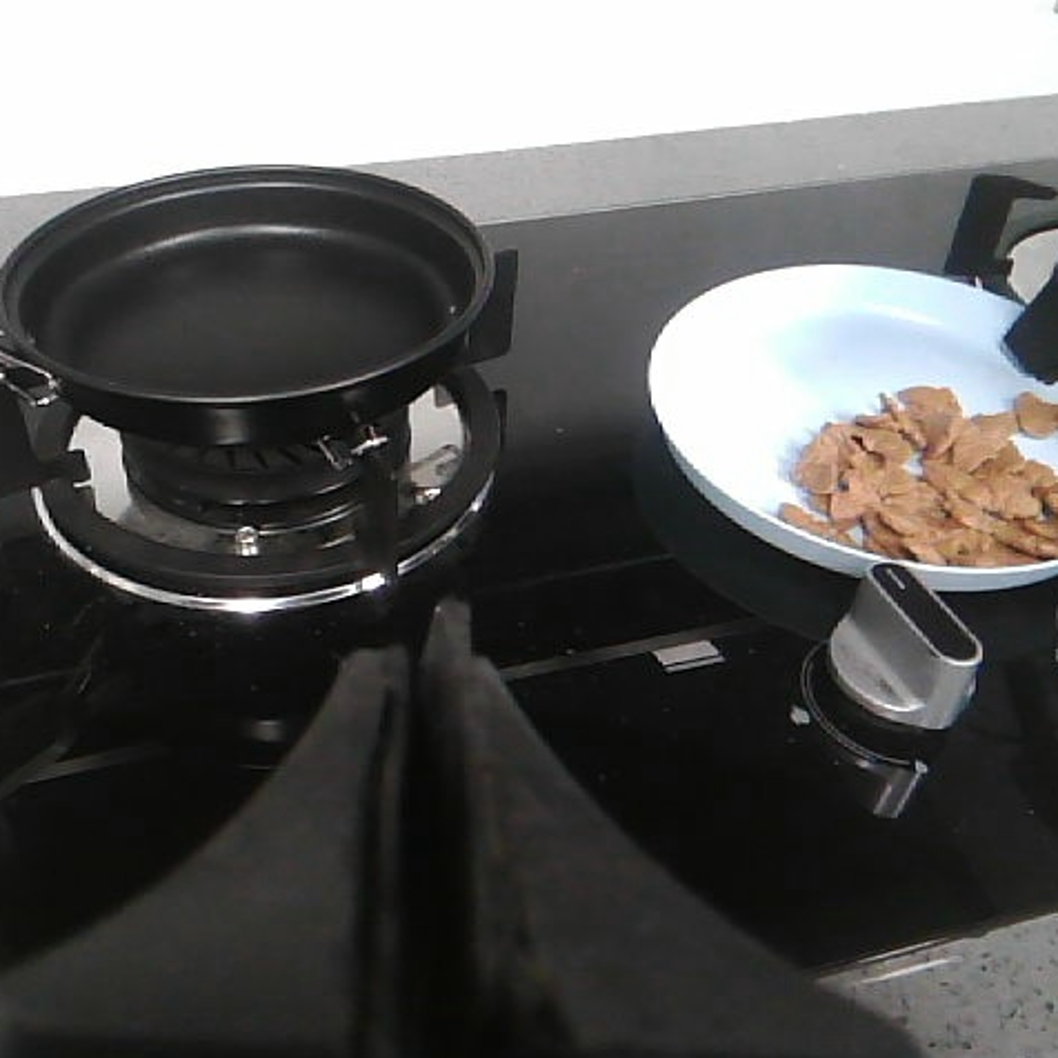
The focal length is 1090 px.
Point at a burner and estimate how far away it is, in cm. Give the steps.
Location: (174, 523)
Opposite edges: (43, 525), (492, 477)
Apparent size = √((492 − 43)² + (525 − 477)²) = 452 px
True size ≈ 16.1 cm
Distance = focal length × true size / apparent size = 1090 × 16.1 / 452 = 38.8 cm
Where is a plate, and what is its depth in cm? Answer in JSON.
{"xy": [776, 354], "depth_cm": 47.0}
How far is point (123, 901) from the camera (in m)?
0.276
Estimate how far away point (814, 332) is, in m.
0.478
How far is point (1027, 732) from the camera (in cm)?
32.9
